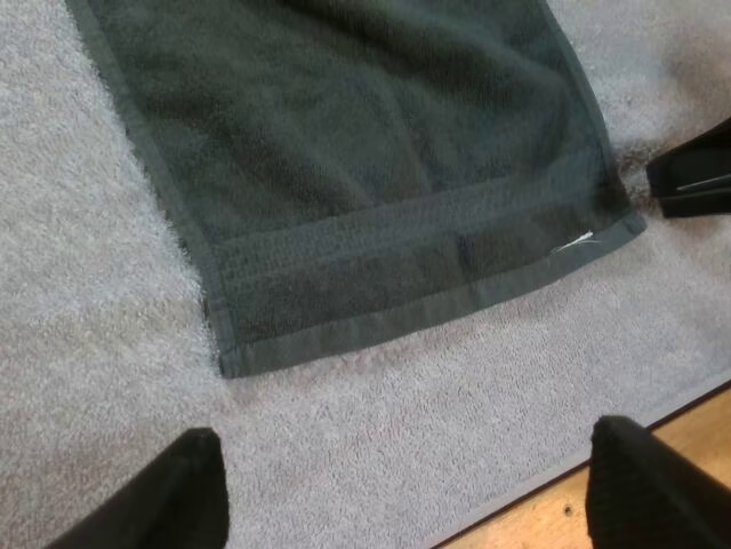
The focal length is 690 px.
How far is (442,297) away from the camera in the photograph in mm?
370

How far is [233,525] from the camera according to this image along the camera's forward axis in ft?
1.01

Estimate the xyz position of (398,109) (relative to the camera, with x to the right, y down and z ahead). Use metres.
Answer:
(0.009, -0.098, 0.385)

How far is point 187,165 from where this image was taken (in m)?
0.33

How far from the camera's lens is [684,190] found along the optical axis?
1.333 ft

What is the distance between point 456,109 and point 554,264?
0.352 feet

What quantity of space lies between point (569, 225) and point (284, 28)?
198 millimetres

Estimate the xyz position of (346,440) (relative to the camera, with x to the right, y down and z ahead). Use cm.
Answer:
(-1.7, 7.4, 33.7)

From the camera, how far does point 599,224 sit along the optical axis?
43.0 centimetres

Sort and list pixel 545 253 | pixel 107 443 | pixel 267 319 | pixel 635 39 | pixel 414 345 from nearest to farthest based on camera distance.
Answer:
1. pixel 107 443
2. pixel 267 319
3. pixel 414 345
4. pixel 545 253
5. pixel 635 39

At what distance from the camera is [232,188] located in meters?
0.34

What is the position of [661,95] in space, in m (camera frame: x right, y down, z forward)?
(0.191, -0.131, 0.478)

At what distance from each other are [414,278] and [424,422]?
0.245 ft

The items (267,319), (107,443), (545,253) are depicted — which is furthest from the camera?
(545,253)

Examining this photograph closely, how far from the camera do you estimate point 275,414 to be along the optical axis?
1.068 ft

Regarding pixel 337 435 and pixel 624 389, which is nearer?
pixel 337 435

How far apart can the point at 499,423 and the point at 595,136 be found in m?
0.19

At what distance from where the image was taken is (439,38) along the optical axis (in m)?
0.40

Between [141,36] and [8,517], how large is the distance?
22.0 centimetres

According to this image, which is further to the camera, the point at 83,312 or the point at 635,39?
the point at 635,39

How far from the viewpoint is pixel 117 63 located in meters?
0.33

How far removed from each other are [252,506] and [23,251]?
147mm

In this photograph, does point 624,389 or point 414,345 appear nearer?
point 414,345
